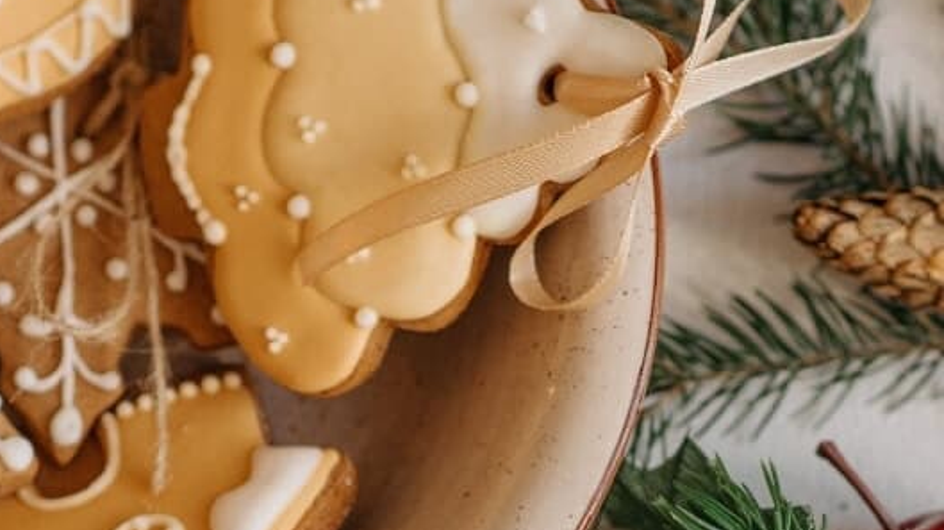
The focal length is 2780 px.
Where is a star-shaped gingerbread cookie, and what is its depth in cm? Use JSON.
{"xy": [70, 265], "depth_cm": 52.9}
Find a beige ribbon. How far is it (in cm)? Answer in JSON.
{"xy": [596, 143], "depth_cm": 48.0}
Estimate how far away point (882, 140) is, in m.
0.544
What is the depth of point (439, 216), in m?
0.490
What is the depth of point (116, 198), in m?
0.534
